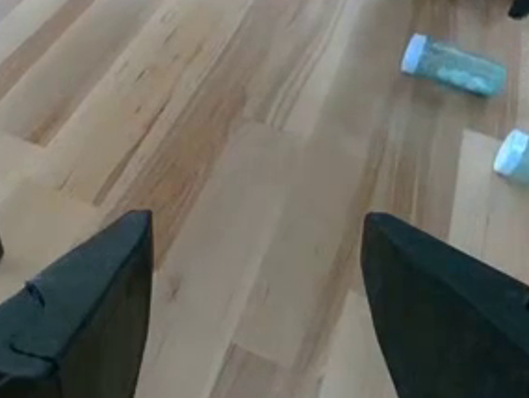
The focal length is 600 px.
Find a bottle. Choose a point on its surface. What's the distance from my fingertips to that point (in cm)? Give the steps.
Where the fingertips would meet: at (269, 243), depth: about 11.0 cm
Bottle: at (438, 60), depth: about 40.1 cm
Ahead = object depth - fingertip depth = 40.1 - 11.0 = 29.1 cm
Right of the fingertips: about 14.0 cm
Down from the fingertips: about -7.1 cm
Total distance = sqrt(ahead^2 + right^2 + down^2) = sqrt(29.1^2 + 14.0^2 + (-7.1)^2) = 33.1 cm
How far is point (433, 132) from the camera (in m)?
0.378
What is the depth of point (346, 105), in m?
0.388
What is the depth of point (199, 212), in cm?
31.9
